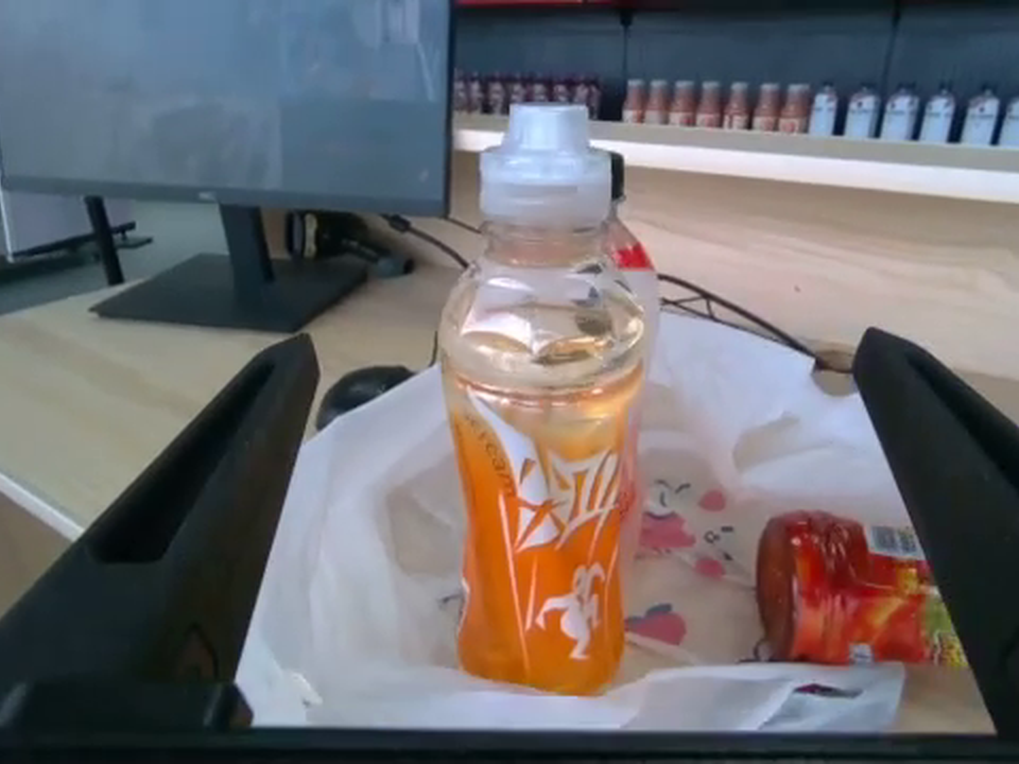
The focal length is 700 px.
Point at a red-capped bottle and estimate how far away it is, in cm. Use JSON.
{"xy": [845, 582], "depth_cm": 29.6}
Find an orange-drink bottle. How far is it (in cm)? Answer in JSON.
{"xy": [544, 489], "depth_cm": 23.4}
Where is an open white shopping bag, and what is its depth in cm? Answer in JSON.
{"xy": [374, 550], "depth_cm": 37.8}
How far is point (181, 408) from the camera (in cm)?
56.5
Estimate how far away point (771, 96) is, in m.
2.010
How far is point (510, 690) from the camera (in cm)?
26.8
